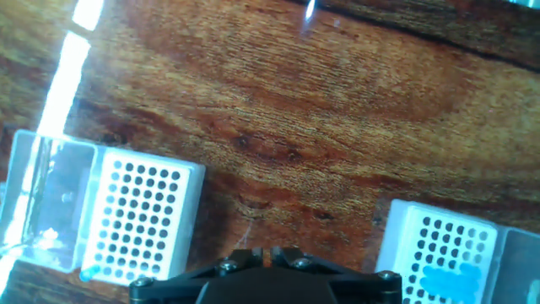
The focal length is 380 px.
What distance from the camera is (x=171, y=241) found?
1.117 feet

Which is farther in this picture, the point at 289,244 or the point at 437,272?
the point at 289,244

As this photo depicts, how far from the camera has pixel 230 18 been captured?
40.4 cm

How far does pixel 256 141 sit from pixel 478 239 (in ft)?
0.75

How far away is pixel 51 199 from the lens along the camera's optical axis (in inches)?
15.68

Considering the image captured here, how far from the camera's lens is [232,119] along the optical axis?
0.40 meters

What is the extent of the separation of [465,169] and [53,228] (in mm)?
434

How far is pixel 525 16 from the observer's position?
1.334 feet

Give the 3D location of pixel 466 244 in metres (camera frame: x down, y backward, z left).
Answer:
(0.086, -0.344, -0.174)

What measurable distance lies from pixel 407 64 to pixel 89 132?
341 millimetres

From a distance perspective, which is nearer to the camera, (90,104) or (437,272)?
(437,272)

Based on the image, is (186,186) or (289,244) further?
(289,244)

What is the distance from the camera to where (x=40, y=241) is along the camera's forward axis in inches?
15.64

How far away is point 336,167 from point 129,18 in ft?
0.88

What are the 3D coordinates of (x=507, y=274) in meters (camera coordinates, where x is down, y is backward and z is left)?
(0.126, -0.380, -0.234)

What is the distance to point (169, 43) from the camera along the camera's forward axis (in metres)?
0.40

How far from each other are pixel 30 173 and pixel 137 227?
5.89 inches

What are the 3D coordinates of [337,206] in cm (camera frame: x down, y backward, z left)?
(6.1, -40.1, -6.9)

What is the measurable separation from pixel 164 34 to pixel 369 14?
0.715ft

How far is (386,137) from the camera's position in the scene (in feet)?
1.32

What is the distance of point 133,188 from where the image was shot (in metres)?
0.34
